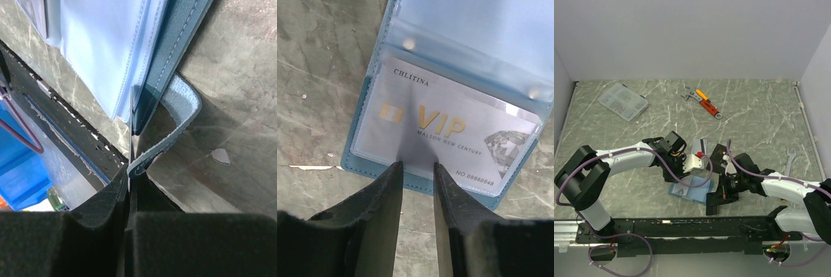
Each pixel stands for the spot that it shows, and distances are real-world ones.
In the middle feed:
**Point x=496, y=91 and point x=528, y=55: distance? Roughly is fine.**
Around 24 mm

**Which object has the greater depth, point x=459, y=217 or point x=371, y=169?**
Point x=371, y=169

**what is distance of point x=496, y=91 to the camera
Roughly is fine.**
Around 138 mm

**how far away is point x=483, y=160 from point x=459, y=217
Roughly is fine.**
Around 81 mm

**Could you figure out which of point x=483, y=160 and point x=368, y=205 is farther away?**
Point x=483, y=160

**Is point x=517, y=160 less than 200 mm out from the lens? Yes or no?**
Yes

